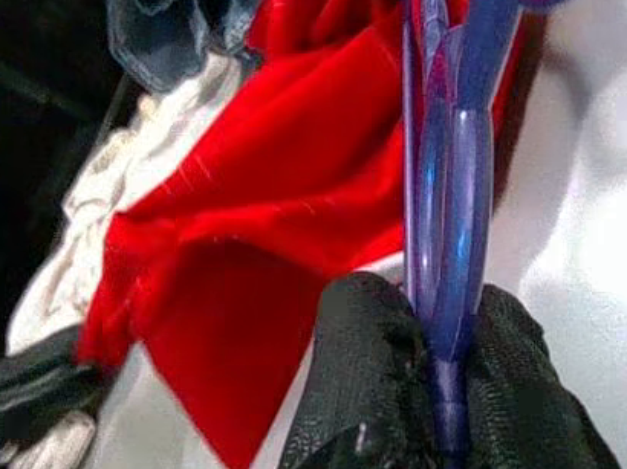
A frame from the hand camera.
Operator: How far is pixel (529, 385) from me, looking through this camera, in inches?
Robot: Around 2.6 in.
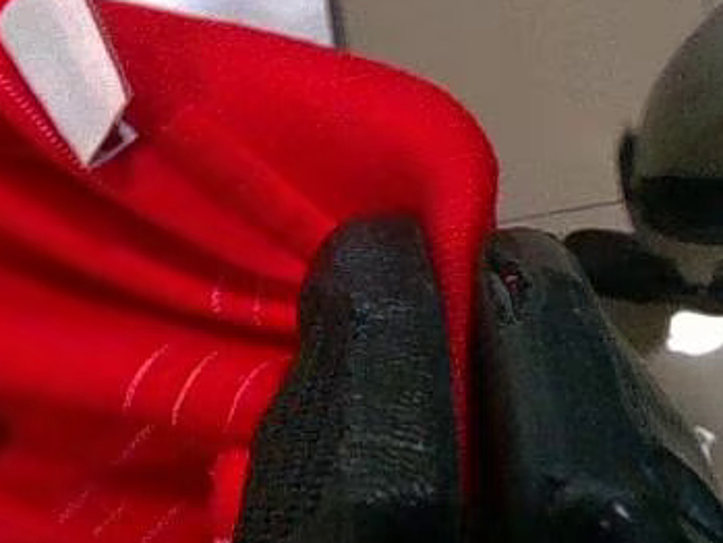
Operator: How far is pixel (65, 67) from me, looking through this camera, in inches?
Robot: Around 4.1 in.
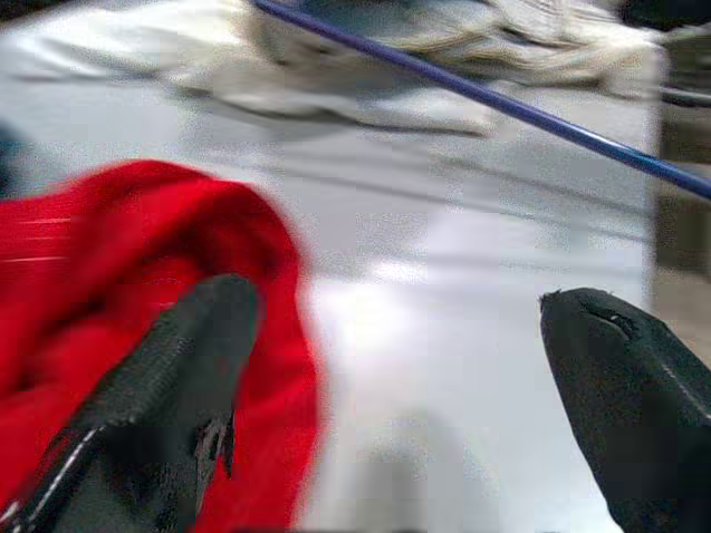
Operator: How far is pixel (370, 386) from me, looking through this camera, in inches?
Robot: Around 6.8 in.
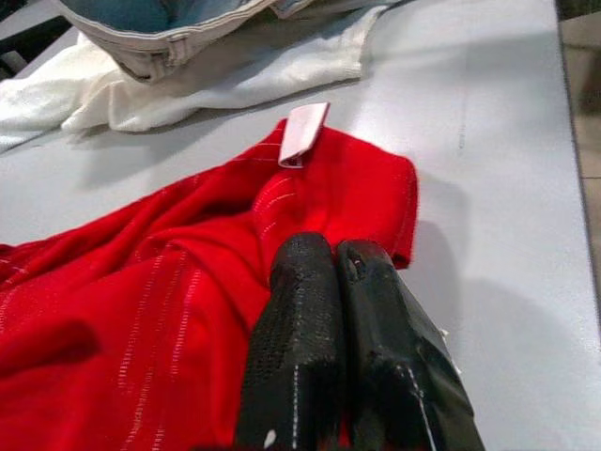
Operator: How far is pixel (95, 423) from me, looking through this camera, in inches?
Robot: Around 4.5 in.
